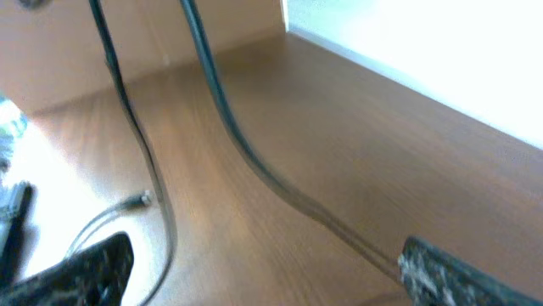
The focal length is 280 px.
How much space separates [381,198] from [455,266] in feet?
1.022

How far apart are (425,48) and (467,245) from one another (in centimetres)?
36.1

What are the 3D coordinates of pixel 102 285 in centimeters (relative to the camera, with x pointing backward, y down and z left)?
(-7.8, 3.8, 4.8)

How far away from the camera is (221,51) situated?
0.874 metres

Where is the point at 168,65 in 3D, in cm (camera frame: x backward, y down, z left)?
(-85.3, -26.9, 31.3)

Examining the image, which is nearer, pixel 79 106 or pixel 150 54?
pixel 79 106

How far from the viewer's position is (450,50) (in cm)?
46.2

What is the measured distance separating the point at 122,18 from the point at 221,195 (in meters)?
0.623

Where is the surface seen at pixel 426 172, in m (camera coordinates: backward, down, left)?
(-0.384, 0.028, -0.221)

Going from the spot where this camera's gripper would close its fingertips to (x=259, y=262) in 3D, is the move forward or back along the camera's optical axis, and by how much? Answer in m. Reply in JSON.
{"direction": "forward", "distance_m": 0.233}

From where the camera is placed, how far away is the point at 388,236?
324mm

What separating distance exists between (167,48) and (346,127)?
0.620 metres

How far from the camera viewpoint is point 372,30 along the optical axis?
0.597m

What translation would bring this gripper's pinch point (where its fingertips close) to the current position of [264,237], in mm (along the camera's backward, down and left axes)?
(-257, 75, 6)

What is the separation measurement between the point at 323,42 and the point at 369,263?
64.3 centimetres

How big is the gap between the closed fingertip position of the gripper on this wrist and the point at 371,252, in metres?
0.260

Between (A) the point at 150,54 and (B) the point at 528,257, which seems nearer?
(B) the point at 528,257

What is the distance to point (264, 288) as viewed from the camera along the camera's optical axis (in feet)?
0.997

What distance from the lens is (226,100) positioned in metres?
0.631

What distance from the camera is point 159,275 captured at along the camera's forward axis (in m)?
0.337

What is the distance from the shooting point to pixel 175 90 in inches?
28.44

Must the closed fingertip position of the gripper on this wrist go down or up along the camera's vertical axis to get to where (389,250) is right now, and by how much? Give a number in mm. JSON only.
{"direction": "down", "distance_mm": 77}

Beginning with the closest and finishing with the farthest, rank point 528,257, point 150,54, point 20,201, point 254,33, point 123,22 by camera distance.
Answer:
point 528,257, point 20,201, point 123,22, point 150,54, point 254,33

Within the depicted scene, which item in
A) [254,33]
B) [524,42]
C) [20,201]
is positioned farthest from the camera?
[254,33]

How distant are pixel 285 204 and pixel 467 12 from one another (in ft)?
1.311

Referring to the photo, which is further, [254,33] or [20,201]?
[254,33]

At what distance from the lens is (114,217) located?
42.3 centimetres
